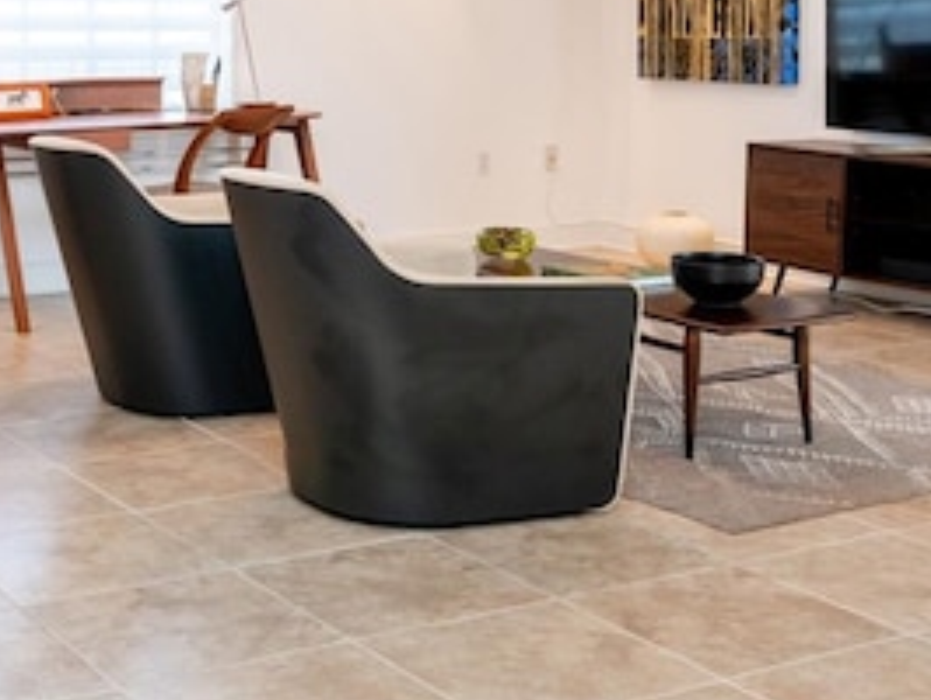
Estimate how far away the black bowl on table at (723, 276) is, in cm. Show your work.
Edges: (671, 277), (765, 277)
Physical span ≈ 25.1 cm
Span in pixels = 765 - 671 = 94 px
Focal length ≈ 1850 px
Distance = focal length · physical span / span in pixels = 1850 · 25.1 / 94 = 494.0 cm
